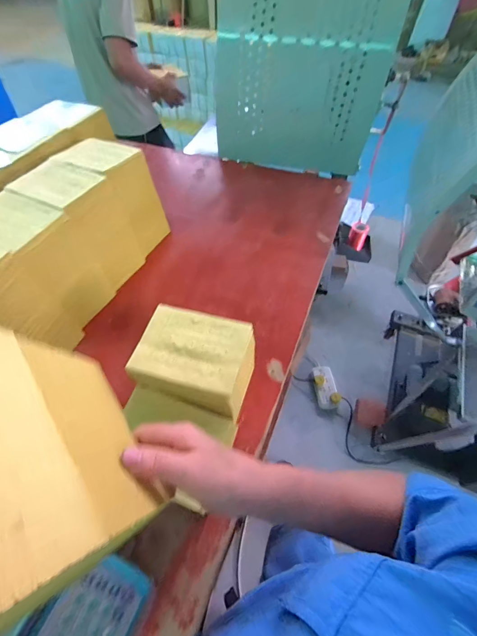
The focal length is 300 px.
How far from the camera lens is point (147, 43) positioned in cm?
213.5

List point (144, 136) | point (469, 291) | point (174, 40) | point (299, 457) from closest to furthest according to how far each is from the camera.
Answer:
1. point (469, 291)
2. point (299, 457)
3. point (144, 136)
4. point (174, 40)

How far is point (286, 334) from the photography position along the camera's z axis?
614mm

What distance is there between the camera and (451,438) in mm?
1002

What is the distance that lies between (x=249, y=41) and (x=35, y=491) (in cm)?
104.0

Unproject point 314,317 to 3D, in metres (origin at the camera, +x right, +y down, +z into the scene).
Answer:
(0.403, -0.001, 1.589)

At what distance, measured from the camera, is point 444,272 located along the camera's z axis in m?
1.725

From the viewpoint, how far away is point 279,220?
0.785 m

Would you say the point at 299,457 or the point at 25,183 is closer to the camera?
the point at 25,183

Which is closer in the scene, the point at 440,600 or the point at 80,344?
the point at 440,600

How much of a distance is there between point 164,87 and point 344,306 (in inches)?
52.57

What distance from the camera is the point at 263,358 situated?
1.902 feet

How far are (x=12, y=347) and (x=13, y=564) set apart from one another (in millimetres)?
137

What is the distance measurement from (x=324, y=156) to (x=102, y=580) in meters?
1.077

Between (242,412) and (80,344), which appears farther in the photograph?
(80,344)

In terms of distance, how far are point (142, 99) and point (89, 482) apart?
1.693 meters

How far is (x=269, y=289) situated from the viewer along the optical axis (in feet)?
2.202

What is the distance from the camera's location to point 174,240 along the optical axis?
788 millimetres

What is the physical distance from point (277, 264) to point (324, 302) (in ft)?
3.082

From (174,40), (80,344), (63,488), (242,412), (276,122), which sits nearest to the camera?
(63,488)

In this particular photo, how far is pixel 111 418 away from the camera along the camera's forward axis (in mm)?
279

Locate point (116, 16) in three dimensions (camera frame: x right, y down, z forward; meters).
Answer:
(-0.458, -1.135, 1.137)

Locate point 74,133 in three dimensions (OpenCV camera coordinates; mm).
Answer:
(-381, -428, 698)
